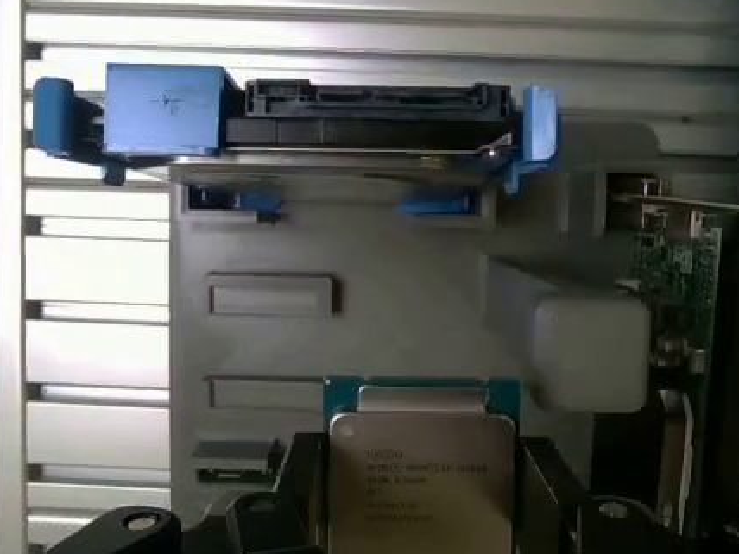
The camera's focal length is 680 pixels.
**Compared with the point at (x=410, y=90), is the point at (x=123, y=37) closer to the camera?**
no

